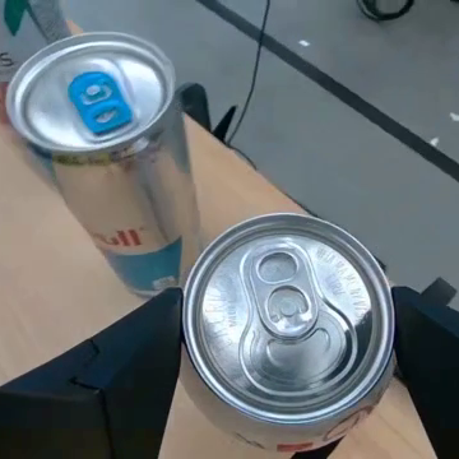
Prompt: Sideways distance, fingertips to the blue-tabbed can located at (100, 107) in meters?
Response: left: 0.058

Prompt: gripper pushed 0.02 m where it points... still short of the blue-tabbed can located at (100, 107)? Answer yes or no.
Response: yes

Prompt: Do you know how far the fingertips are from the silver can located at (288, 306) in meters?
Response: 0.006

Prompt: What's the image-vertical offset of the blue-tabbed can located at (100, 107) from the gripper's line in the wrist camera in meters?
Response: up: 0.047

